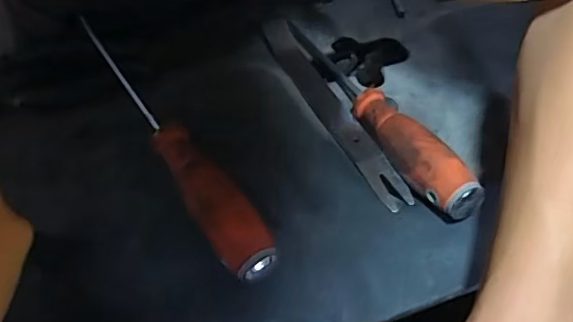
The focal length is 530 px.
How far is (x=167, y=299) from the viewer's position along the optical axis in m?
0.30

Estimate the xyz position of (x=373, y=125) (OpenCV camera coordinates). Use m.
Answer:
(0.061, -0.025, 0.367)

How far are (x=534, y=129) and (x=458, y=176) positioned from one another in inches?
2.49

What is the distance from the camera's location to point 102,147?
1.176 ft

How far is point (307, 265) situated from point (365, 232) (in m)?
0.04

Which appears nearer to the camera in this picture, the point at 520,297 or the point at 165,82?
the point at 520,297

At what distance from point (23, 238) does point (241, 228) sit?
0.361ft

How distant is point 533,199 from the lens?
247mm

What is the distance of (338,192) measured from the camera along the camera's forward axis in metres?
0.34

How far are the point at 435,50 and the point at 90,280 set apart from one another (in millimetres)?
312

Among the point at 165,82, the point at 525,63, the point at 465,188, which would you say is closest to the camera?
the point at 525,63

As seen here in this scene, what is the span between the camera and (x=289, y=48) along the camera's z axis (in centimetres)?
44.0

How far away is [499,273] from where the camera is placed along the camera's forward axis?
248mm

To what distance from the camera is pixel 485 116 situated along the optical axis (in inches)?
15.10

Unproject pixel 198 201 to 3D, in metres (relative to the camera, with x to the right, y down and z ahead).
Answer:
(-0.050, 0.023, 0.297)

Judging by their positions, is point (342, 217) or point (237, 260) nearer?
point (237, 260)

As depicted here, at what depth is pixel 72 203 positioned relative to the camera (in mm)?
330

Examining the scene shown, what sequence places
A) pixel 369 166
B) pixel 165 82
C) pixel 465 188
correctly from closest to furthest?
pixel 465 188 < pixel 369 166 < pixel 165 82

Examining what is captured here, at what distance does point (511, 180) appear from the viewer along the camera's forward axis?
0.858 ft

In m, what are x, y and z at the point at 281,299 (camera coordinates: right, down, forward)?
(-0.003, 0.079, 0.301)

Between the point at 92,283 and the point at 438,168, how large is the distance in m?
0.21

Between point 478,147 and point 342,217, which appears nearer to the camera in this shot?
point 342,217

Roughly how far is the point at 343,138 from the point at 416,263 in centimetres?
10.3
